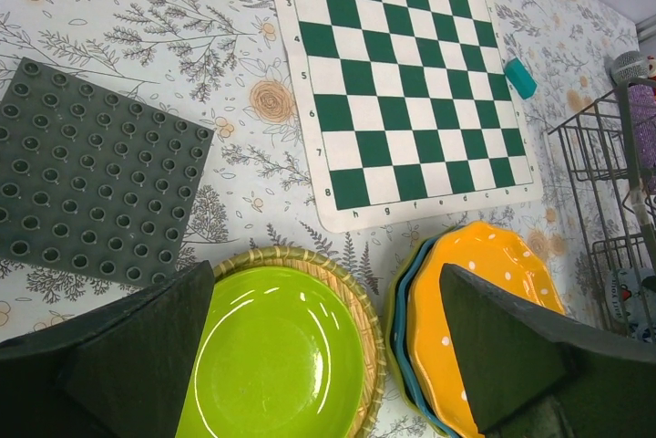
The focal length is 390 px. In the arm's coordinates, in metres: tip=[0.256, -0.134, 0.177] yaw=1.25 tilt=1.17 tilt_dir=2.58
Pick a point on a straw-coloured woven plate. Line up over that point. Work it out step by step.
Straw-coloured woven plate: at (299, 259)
Where the gripper would land: (229, 291)
Gap right in the image ~ 0.054 m
Gap up in the image ~ 0.027 m
Image right, in the arm's axes = (cos(yaw), sin(yaw)) = (cos(1.25), sin(1.25)) = (0.315, 0.949)
Image up, in the arm's axes = (-sin(yaw), cos(yaw)) = (-0.949, 0.315)
Move = gap right * image right + gap up * image up = 0.054 * (0.315, 0.949) + 0.027 * (-0.949, 0.315) = (-0.009, 0.060) m
New position = tip + move = (0.256, -0.134) + (-0.009, 0.060) = (0.247, -0.074) m
Length of the move = sqrt((-0.009)**2 + 0.060**2) = 0.061 m
Lined up before the move (within 0.02 m)? 0.061 >= 0.02, so no
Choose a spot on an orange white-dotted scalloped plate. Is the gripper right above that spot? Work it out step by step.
Orange white-dotted scalloped plate: at (481, 246)
Where the gripper would land: (229, 291)
Gap right in the image ~ 0.234 m
Gap up in the image ~ 0.048 m
Image right, in the arm's axes = (cos(yaw), sin(yaw)) = (cos(1.25), sin(1.25)) = (0.315, 0.949)
Image up, in the arm's axes = (-sin(yaw), cos(yaw)) = (-0.949, 0.315)
Move = gap right * image right + gap up * image up = 0.234 * (0.315, 0.949) + 0.048 * (-0.949, 0.315) = (0.028, 0.237) m
New position = tip + move = (0.256, -0.134) + (0.028, 0.237) = (0.284, 0.103) m
Length of the move = sqrt(0.028**2 + 0.237**2) = 0.239 m
Lined up (within 0.02 m)? 0.239 >= 0.02, so no
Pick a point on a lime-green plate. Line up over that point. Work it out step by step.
Lime-green plate: at (277, 376)
Where the gripper would land: (229, 291)
Gap right in the image ~ 0.043 m
Gap up in the image ~ -0.059 m
Image right, in the arm's axes = (cos(yaw), sin(yaw)) = (cos(1.25), sin(1.25)) = (0.315, 0.949)
Image up, in the arm's axes = (-sin(yaw), cos(yaw)) = (-0.949, 0.315)
Move = gap right * image right + gap up * image up = 0.043 * (0.315, 0.949) + (-0.059) * (-0.949, 0.315) = (0.070, 0.022) m
New position = tip + move = (0.256, -0.134) + (0.070, 0.022) = (0.326, -0.112) m
Length of the move = sqrt(0.070**2 + 0.022**2) = 0.073 m
Lined up before the move (within 0.02 m)? 0.073 >= 0.02, so no
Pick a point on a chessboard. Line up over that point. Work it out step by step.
Chessboard: at (419, 152)
Where the gripper would land: (229, 291)
Gap right in the image ~ 0.198 m
Gap up in the image ~ 0.151 m
Image right, in the arm's axes = (cos(yaw), sin(yaw)) = (cos(1.25), sin(1.25)) = (0.315, 0.949)
Image up, in the arm's axes = (-sin(yaw), cos(yaw)) = (-0.949, 0.315)
Move = gap right * image right + gap up * image up = 0.198 * (0.315, 0.949) + 0.151 * (-0.949, 0.315) = (-0.081, 0.235) m
New position = tip + move = (0.256, -0.134) + (-0.081, 0.235) = (0.175, 0.101) m
Length of the move = sqrt((-0.081)**2 + 0.235**2) = 0.249 m
Lined up before the move (within 0.02 m)? 0.249 >= 0.02, so no
